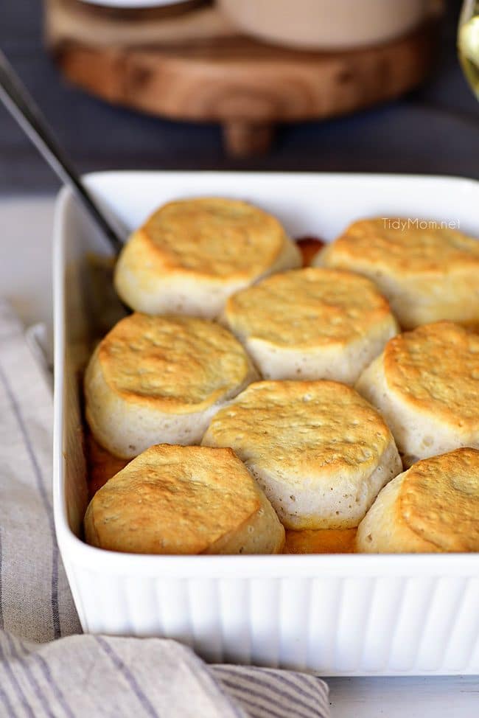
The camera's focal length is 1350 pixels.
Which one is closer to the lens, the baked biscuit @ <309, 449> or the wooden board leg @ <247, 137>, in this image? The baked biscuit
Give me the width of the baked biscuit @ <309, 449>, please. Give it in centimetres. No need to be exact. 7 centimetres
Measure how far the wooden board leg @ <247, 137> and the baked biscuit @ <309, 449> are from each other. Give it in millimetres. 357 millimetres
